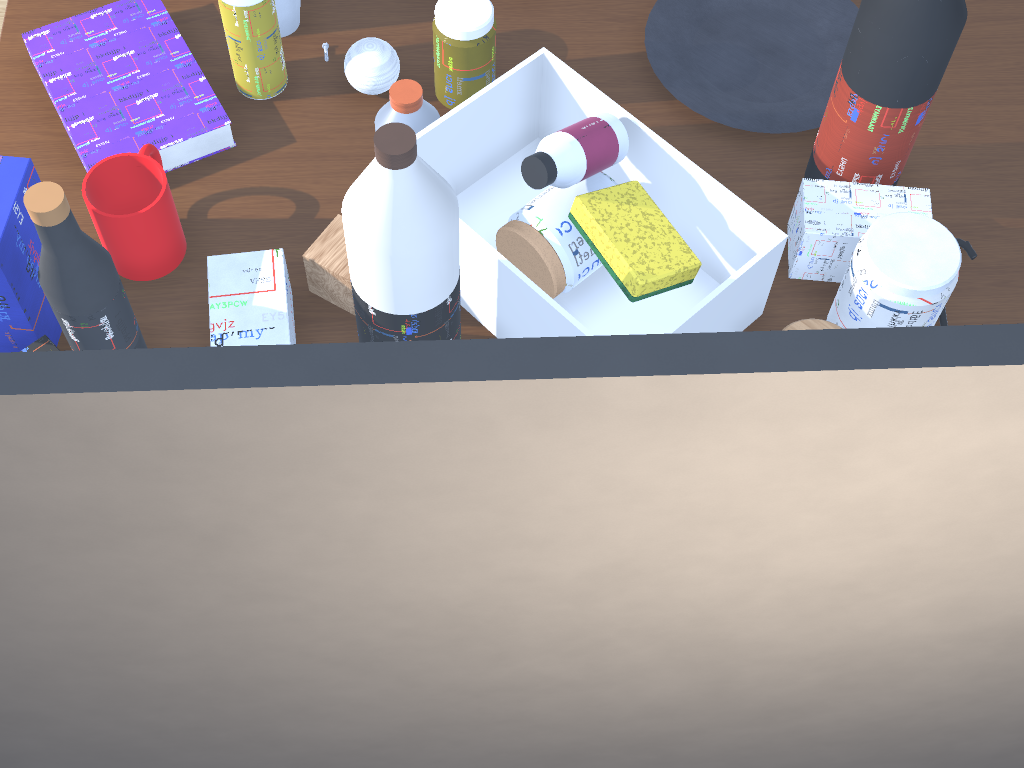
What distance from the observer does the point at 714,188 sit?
1.160 m

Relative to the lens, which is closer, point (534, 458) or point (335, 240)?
point (534, 458)

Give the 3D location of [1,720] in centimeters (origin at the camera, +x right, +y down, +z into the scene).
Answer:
(-33.7, 22.2, 87.1)

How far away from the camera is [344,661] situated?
806 millimetres

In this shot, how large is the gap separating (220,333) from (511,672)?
44.1 centimetres

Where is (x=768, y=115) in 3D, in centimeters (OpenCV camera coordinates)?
(26.1, -27.4, 134.6)

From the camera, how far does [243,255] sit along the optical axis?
116.7 centimetres

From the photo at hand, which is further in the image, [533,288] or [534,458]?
[533,288]

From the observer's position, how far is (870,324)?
3.750ft

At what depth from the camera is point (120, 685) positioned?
823 mm

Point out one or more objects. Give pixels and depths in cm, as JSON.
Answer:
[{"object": "sponge", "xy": [634, 240], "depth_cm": 112.9}]

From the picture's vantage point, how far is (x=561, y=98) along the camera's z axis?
4.127ft

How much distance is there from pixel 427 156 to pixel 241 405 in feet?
2.313

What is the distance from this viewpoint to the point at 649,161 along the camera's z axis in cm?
121.1

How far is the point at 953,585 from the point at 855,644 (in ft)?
0.324

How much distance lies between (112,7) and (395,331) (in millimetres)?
568

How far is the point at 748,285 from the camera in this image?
1.142 meters

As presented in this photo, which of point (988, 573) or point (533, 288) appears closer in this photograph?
point (988, 573)
